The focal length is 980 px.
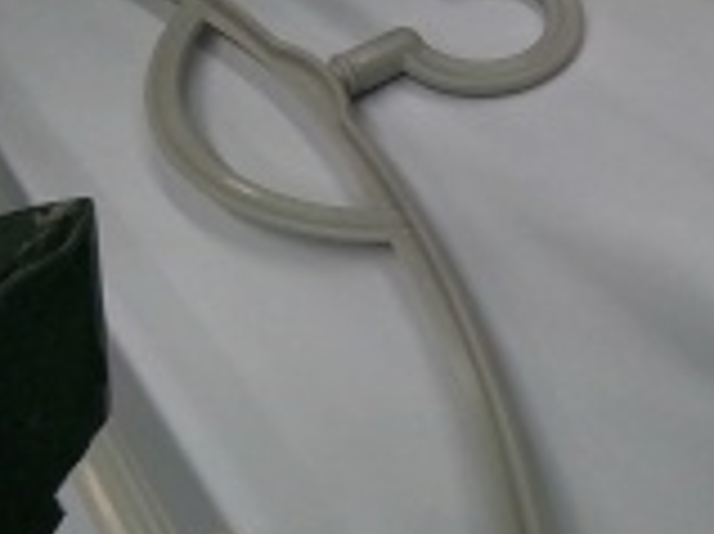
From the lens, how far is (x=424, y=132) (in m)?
0.274

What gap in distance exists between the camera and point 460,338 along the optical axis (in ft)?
0.751

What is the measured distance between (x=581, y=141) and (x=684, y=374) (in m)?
0.076

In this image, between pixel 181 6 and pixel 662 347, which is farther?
pixel 181 6

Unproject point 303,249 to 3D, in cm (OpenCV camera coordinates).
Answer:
(-1.3, -0.5, 25.6)

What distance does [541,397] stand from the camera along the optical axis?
22.0 cm

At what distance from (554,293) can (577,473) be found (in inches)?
1.82

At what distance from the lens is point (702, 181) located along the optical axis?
0.248 meters

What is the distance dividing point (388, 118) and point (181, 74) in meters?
0.069

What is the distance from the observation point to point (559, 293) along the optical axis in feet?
0.771

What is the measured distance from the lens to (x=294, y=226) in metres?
0.255

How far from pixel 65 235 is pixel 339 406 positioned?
147mm

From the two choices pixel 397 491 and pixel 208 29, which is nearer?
pixel 397 491

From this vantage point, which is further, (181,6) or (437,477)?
(181,6)

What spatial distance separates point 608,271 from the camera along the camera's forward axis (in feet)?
0.775

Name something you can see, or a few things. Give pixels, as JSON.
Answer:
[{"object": "pale grey plastic hangers", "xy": [392, 231]}]

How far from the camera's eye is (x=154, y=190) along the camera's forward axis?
0.904ft

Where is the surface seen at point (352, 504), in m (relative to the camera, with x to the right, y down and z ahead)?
(0.000, 0.049, 0.212)
